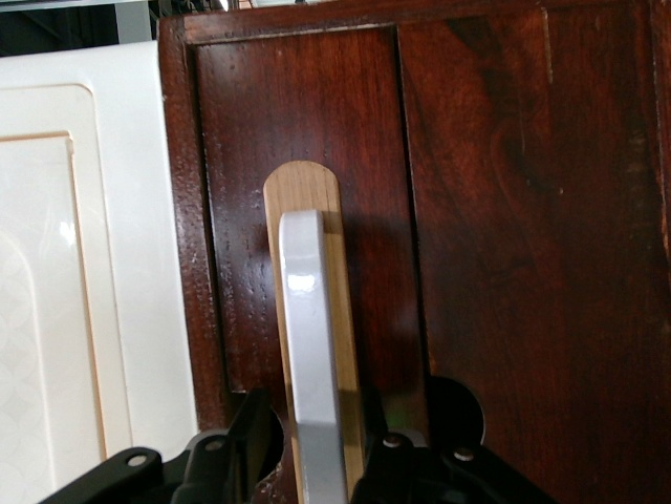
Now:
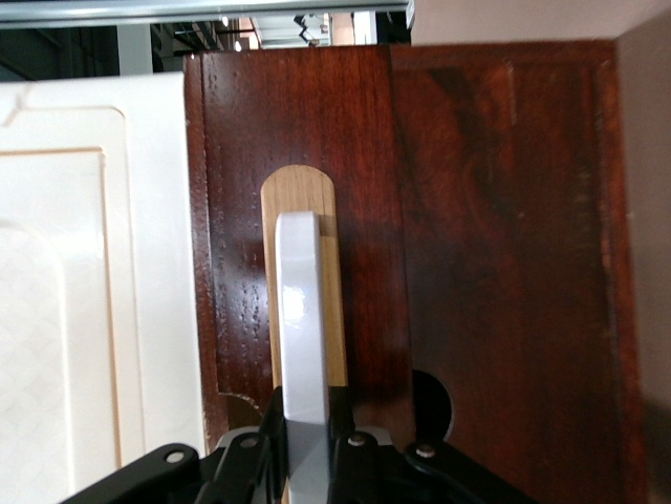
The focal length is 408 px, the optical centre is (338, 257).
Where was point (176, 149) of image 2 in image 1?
[153, 130]
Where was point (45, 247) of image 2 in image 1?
[12, 248]
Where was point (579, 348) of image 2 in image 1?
[633, 346]
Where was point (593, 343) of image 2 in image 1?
[651, 340]
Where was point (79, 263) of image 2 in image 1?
[51, 265]
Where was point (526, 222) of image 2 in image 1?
[568, 199]
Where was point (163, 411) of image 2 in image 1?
[153, 429]
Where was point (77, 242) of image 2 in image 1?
[47, 241]
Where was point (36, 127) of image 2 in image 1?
out of view
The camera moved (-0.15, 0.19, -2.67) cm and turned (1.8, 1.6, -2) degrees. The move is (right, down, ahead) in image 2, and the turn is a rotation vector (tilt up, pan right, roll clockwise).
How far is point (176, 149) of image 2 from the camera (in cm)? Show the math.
Match in image 1: (153, 130)
Lens distortion: small
Corrected for the turn = (153, 130) rotated by (-1.8, -1.6, 2) degrees = (145, 136)
Disparity in x = 145 − 176 = -31 px
Pixels from centre = 145 − 338 = -193 px
Depth = (focal length × move right − pixels from centre × move ahead) ÷ disparity = (408 × (-0.15) − (-193) × (-2.67)) ÷ (-31) = (-61.2 − 515.31) ÷ (-31) = -576.51 ÷ (-31) = 18.6 cm
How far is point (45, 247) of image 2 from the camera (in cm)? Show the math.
Match in image 1: (12, 248)
Lens distortion: small
Corrected for the turn = (12, 248) rotated by (-1.8, -1.6, 2) degrees = (-7, 249)
Disparity in x = -7 − 45 = -52 px
Pixels from centre = -7 − 338 = -345 px
Depth = (focal length × move right − pixels from centre × move ahead) ÷ disparity = (408 × (-0.15) − (-345) × (-2.67)) ÷ (-52) = (-61.2 − 921.15) ÷ (-52) = -982.35 ÷ (-52) = 18.9 cm
